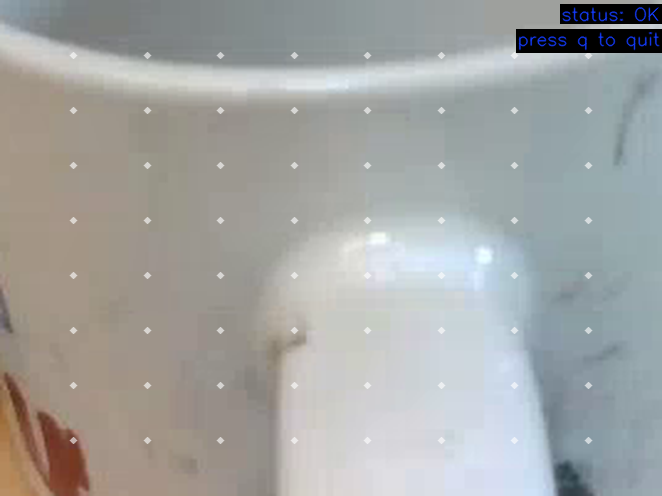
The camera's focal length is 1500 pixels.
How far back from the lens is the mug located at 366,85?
About 99 millimeters from the camera.
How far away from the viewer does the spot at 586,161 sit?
Approximately 107 millimeters.
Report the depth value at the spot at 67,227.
The depth is 112 millimeters.
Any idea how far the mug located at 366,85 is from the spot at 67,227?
Approximately 27 millimeters.
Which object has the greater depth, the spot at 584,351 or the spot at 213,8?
The spot at 213,8.
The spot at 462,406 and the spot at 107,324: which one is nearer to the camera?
Going with the spot at 462,406.
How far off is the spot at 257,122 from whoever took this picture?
Approximately 100 millimeters.
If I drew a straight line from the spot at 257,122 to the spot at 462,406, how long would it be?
My estimate is 24 millimeters.
